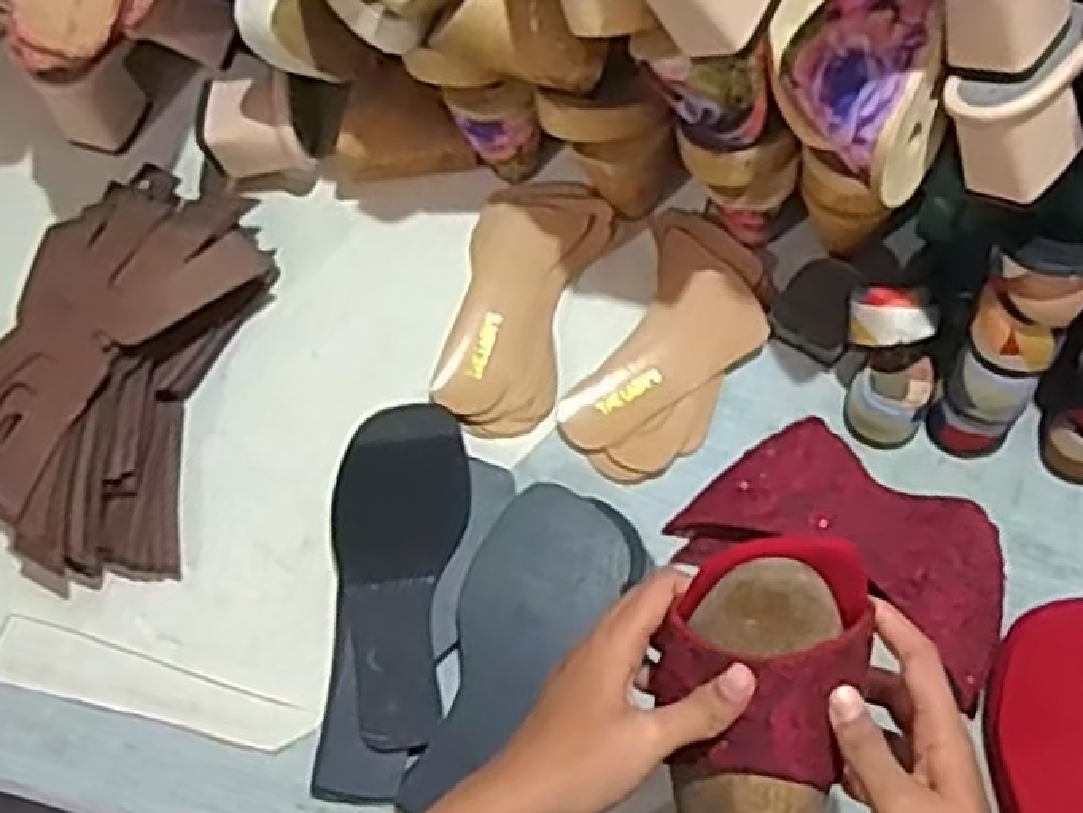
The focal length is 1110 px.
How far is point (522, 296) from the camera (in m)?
0.73
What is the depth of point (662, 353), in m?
0.73
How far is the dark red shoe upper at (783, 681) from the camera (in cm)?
45.4
